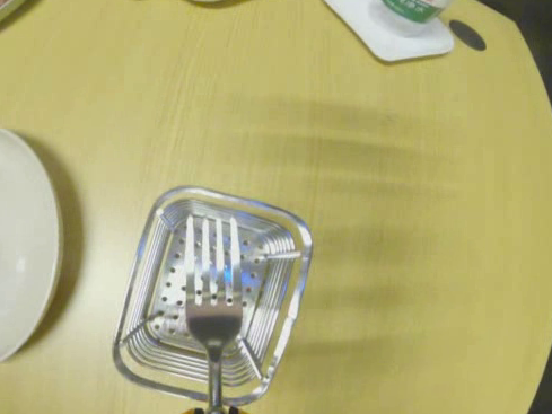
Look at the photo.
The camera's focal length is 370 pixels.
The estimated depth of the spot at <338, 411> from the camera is 25.4 centimeters.
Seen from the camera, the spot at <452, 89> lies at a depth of 33.9 centimeters.
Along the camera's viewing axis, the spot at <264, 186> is 28.2 centimeters out.
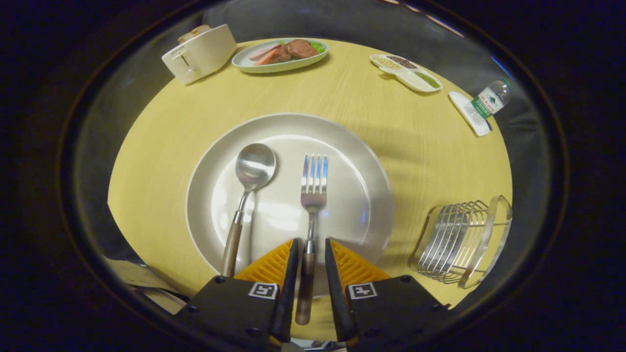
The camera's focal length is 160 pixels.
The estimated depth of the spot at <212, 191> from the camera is 15.4 centimeters.
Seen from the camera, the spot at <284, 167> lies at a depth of 16.9 centimeters.
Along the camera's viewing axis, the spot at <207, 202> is 14.9 centimeters out.
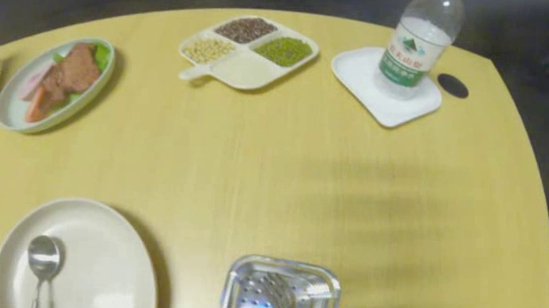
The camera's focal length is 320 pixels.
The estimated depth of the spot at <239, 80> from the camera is 41.0 centimeters.
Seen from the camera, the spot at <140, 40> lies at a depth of 49.3 centimeters.
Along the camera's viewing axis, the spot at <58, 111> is 38.9 centimeters out.
